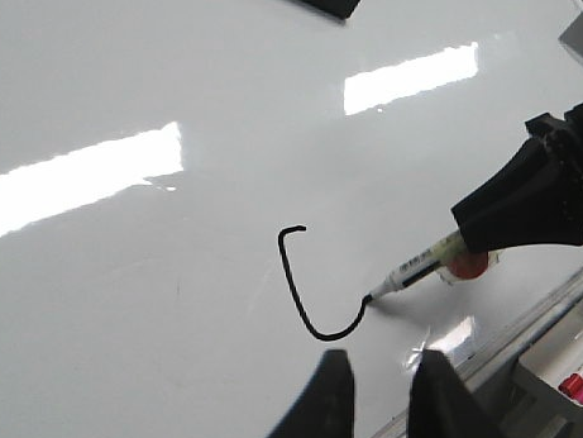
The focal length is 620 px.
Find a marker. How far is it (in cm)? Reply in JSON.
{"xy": [449, 247], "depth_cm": 39.0}
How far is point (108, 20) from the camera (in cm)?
38.4
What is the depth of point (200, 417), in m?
0.310
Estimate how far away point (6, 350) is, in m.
0.276
